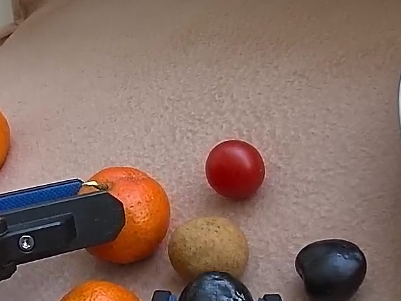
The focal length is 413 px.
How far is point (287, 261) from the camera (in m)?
0.153
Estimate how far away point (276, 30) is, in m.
0.233
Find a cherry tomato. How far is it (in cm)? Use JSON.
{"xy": [234, 169], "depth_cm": 16.4}
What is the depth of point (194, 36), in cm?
26.0
